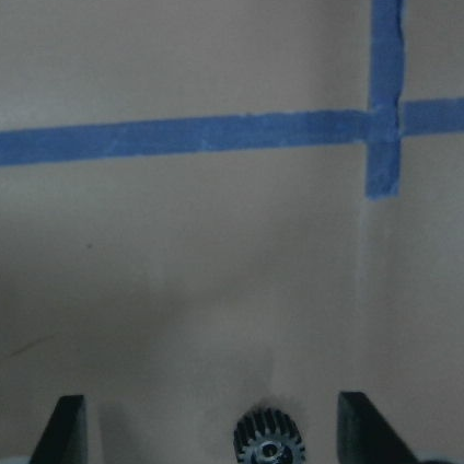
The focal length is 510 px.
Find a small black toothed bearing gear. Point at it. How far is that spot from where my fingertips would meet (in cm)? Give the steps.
Where the fingertips would meet: pixel (209, 412), depth ≈ 16.0 cm
Small black toothed bearing gear: pixel (270, 452), depth ≈ 16.6 cm
Forward = object depth - fingertip depth = 16.6 - 16.0 = 0.6 cm
Right of the fingertips ≈ 2.1 cm
Down from the fingertips ≈ 1.5 cm
Straight-line distance = √(forward² + right² + down²) = √(0.6² + 2.1² + 1.5²) = 2.6 cm
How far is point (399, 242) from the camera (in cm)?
15.6
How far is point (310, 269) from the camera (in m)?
0.157
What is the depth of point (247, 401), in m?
0.167
